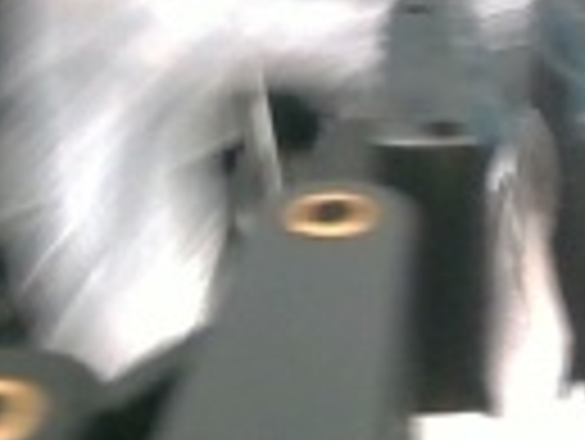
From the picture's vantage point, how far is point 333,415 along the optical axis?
6.0 cm

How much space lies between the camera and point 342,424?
0.059m

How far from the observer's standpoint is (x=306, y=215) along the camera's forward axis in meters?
0.081

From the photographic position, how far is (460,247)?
3.39 inches

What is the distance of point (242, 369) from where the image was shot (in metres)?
0.065

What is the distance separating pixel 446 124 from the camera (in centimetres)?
8.7

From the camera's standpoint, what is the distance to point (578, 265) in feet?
0.287

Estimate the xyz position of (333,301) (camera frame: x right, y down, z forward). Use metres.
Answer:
(0.003, 0.006, 0.070)

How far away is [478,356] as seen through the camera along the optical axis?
0.292 feet

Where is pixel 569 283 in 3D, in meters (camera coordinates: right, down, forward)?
(0.026, 0.006, 0.089)

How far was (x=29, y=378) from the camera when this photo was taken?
0.067m
